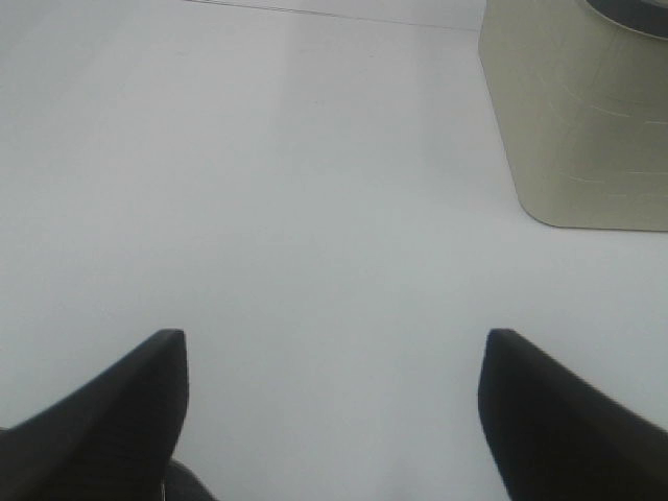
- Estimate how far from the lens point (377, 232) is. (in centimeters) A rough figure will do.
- It's roughly 40 centimeters from the lens.
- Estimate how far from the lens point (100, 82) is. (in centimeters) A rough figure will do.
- It's roughly 53 centimeters from the lens.
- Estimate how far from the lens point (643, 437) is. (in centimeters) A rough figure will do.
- It's roughly 8 centimeters from the lens.
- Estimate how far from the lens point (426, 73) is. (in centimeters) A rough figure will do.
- It's roughly 56 centimeters from the lens.
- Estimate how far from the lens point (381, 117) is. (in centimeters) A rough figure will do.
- It's roughly 50 centimeters from the lens.
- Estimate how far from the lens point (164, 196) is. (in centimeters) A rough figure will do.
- It's roughly 42 centimeters from the lens.
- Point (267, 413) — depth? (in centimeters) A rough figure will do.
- Around 31 centimeters.
